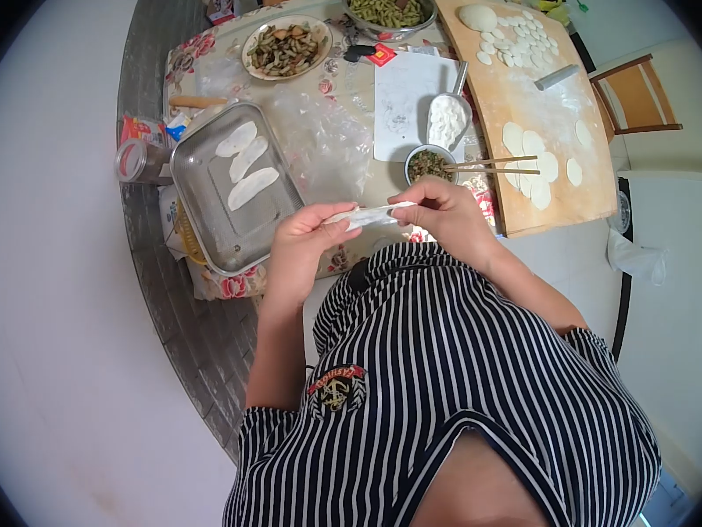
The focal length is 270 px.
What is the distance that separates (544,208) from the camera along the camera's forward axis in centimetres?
54.5

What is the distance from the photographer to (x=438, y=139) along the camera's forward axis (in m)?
0.54

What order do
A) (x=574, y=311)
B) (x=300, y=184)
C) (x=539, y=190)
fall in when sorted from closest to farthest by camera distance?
(x=574, y=311) → (x=300, y=184) → (x=539, y=190)

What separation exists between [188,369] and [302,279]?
0.42 meters

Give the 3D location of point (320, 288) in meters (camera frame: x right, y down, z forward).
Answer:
(-0.069, 0.056, 0.616)

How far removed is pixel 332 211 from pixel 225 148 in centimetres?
32.8

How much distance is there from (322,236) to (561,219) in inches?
26.05

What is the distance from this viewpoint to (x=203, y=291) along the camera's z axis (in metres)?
0.60

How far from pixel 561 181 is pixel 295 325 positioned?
72.7cm

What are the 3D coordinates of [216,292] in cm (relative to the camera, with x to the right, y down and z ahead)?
(-32.9, 6.8, 59.7)

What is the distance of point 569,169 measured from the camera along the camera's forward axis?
20.46 inches

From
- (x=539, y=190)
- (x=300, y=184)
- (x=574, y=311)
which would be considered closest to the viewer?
(x=574, y=311)

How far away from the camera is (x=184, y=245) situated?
490 millimetres

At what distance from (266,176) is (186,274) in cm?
33.7

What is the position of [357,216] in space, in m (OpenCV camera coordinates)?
(0.007, -0.054, 0.306)

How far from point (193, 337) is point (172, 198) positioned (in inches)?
12.87

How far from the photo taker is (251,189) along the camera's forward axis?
473mm

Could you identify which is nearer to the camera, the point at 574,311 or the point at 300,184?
the point at 574,311

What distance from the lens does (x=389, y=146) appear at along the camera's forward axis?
54.8 cm

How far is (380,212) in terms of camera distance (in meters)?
0.31

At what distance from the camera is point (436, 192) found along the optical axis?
0.881 ft

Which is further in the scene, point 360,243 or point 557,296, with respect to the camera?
point 360,243
